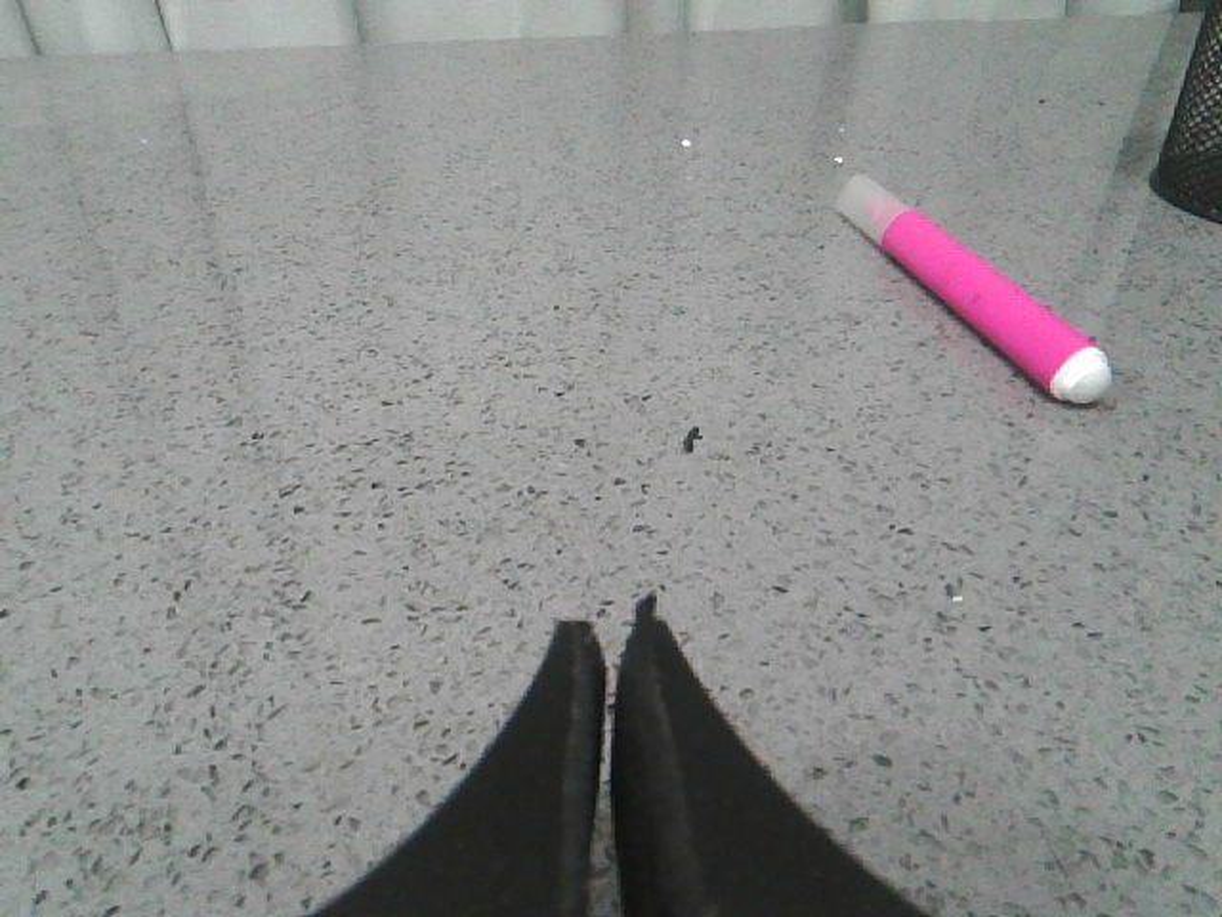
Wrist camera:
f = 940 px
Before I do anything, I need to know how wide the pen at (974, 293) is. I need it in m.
0.016 m.
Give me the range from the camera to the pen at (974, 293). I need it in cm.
27.1 cm.
